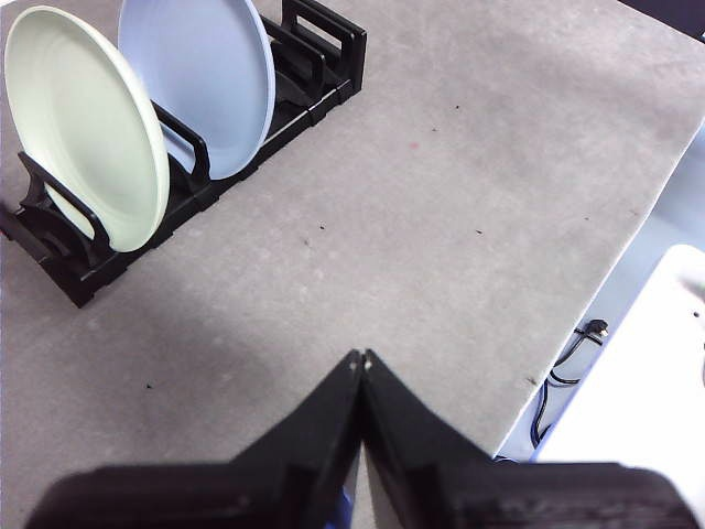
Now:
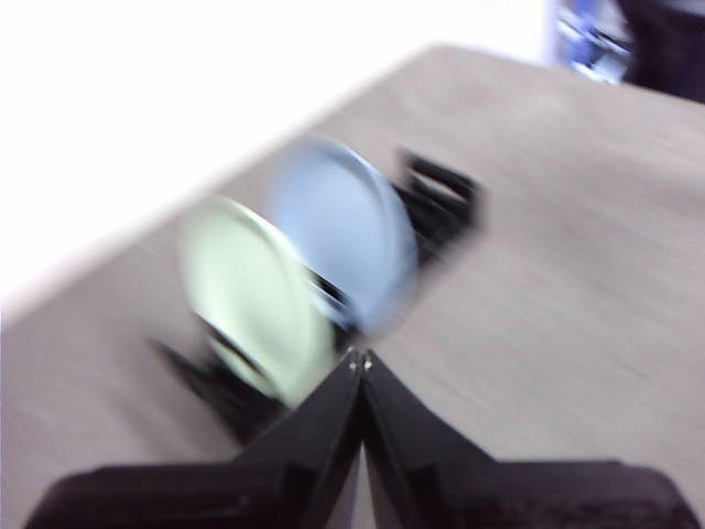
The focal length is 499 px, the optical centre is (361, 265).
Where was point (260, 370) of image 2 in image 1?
[86, 212]
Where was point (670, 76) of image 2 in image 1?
out of view
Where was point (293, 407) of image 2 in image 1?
[125, 253]
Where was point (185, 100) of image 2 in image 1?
out of view
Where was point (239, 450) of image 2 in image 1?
[60, 298]
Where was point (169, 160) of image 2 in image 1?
out of view
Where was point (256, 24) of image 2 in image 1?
out of view
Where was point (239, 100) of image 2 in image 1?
out of view
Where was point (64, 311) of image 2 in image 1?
out of view
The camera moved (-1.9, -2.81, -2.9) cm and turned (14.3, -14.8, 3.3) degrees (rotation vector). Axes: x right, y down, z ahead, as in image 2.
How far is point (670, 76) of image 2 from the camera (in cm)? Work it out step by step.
Same point in image 1: out of view, so can't triangulate
Depth by eye ≈ 136.0 cm
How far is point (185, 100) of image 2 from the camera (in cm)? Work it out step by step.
Same point in image 1: out of view, so can't triangulate
Depth by eye ≈ 73.1 cm
